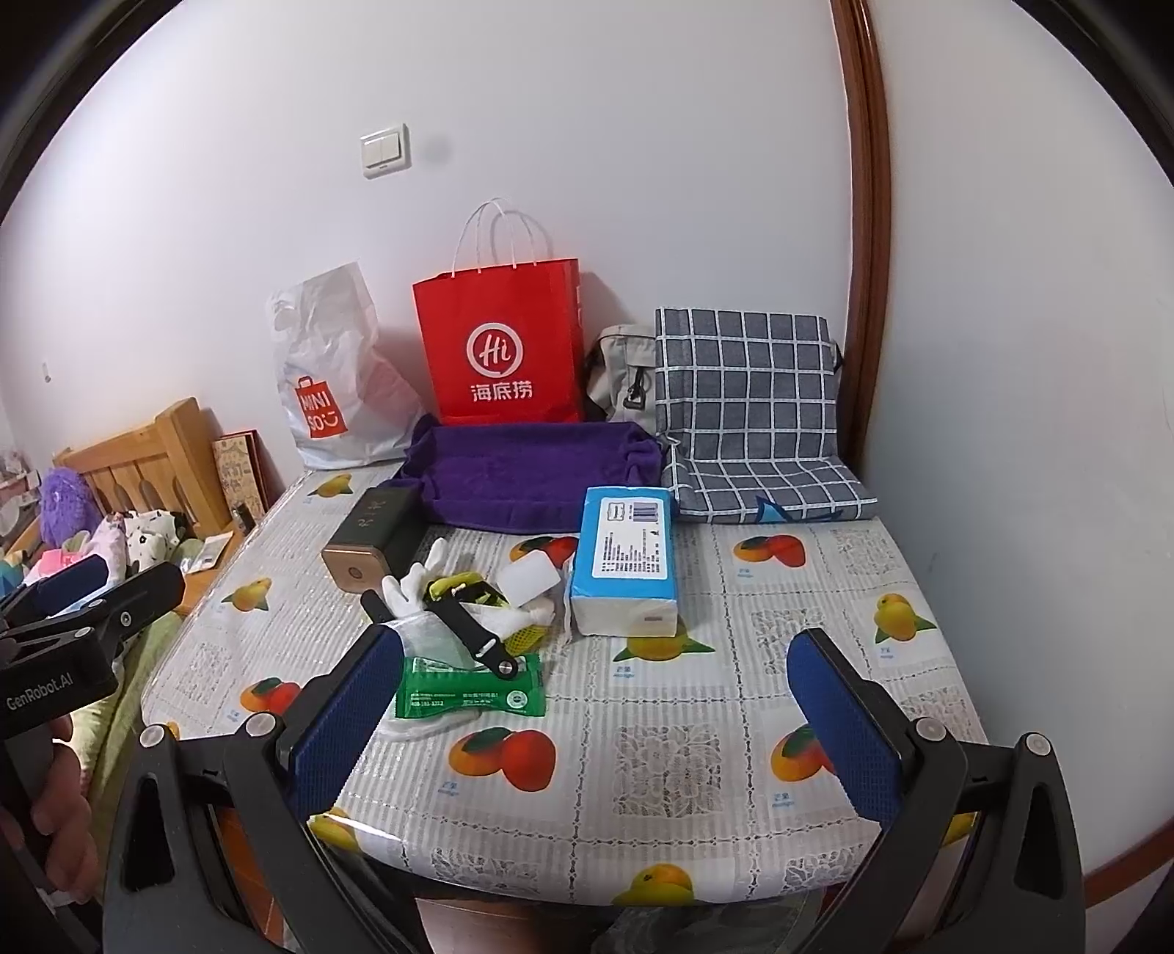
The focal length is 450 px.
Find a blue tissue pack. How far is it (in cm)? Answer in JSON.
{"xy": [624, 557], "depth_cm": 40.1}
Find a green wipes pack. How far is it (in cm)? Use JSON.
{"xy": [473, 690], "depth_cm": 33.6}
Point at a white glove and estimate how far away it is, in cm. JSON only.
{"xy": [414, 583], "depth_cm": 39.3}
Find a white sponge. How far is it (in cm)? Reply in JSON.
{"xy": [529, 579], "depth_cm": 38.3}
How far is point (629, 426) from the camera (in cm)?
66.0
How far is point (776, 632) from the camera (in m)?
0.39
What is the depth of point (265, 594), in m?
0.45
